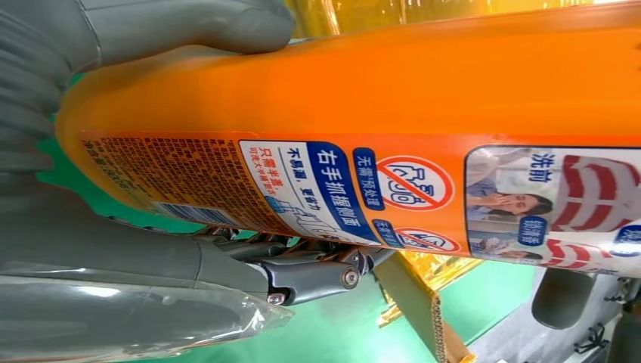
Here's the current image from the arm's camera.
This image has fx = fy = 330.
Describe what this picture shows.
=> A grey robotic hand is close to a large orange bottle with Chinese text and pictures on its label, with a cardboard box and shiny yellow packaging behind it.
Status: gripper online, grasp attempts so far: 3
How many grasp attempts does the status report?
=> 3 attempts
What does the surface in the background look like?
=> It is a plain green surface, with a grey floor visible beyond it.
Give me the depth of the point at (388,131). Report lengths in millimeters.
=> The point at (388,131) has a depth from the camera of 82 mm.
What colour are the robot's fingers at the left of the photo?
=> The fingers at the left are grey.
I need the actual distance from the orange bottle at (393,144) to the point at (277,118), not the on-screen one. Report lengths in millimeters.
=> The vector from the orange bottle at (393,144) to the point at (277,118) has a length of 34 mm.
